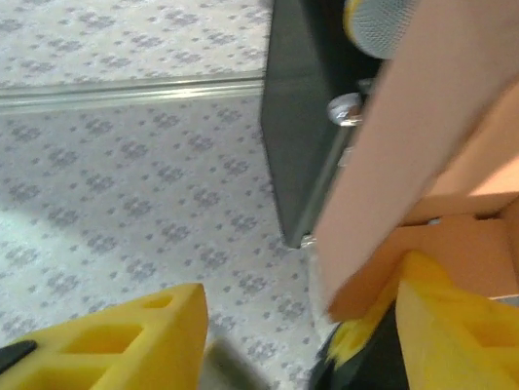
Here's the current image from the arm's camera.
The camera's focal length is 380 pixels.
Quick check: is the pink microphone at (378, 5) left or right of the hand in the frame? right
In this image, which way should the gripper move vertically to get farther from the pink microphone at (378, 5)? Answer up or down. down
